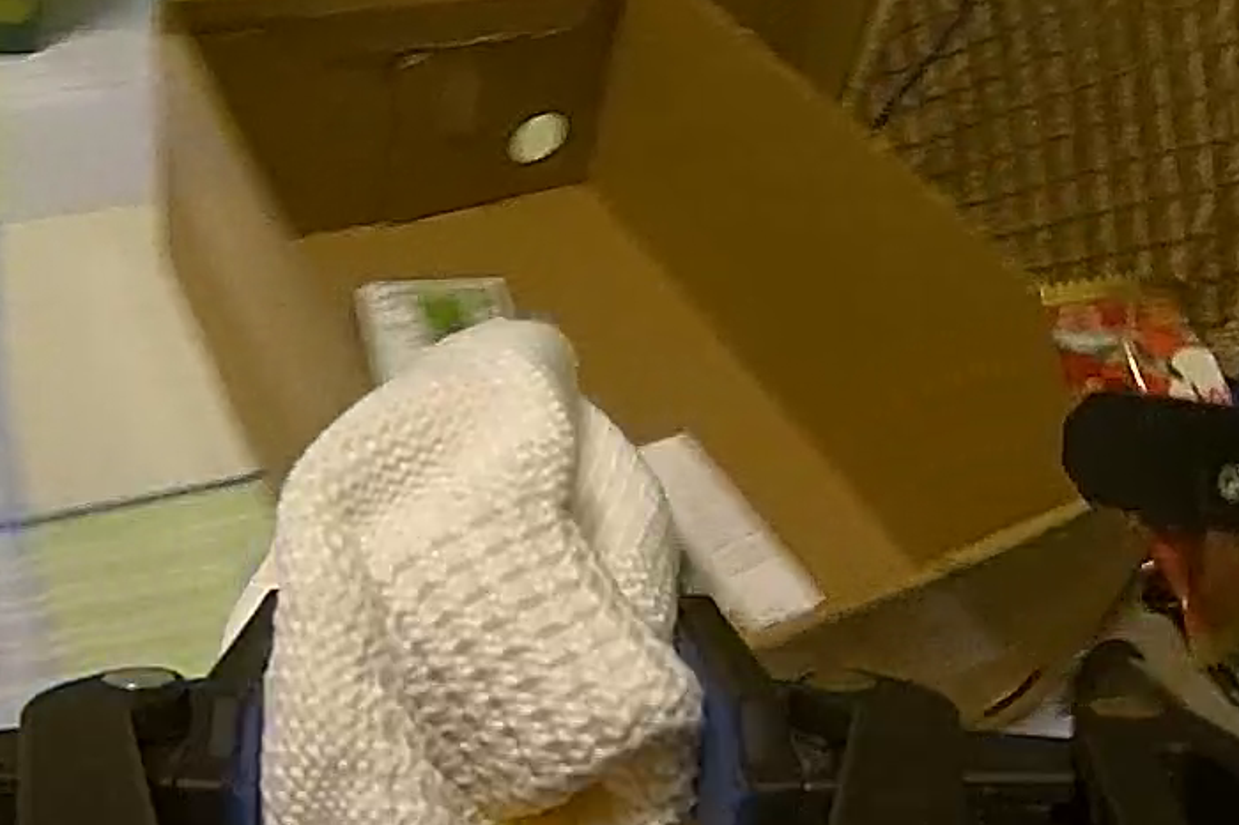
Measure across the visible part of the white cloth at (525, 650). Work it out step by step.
True span ~ 3.6 cm
Opposite edges: (271, 650), (673, 650)
Apparent span = 673 - 271 = 402 px
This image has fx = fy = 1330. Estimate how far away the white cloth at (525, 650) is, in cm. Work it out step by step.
Depth = focal length * true span / apparent span = 1330 * 3.6 / 402 = 11.9 cm
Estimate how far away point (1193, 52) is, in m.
0.768
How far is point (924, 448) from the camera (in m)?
0.463
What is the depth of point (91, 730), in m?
0.094
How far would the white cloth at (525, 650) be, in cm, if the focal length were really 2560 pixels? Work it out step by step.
Depth = focal length * true span / apparent span = 2560 * 3.6 / 402 = 22.9 cm
